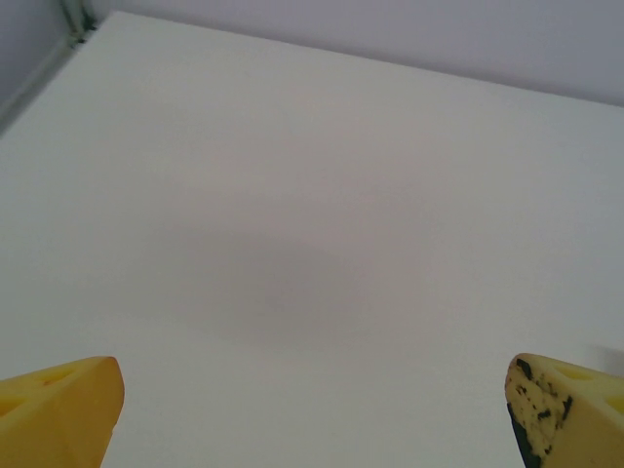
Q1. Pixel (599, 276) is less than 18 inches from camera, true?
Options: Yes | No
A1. Yes

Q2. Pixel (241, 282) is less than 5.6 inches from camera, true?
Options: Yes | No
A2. No

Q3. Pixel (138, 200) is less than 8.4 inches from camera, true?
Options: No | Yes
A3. No

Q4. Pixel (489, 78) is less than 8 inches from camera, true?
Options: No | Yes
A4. No

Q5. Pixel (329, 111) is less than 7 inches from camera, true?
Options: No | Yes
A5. No

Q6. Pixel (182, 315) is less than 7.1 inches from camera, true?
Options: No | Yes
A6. No

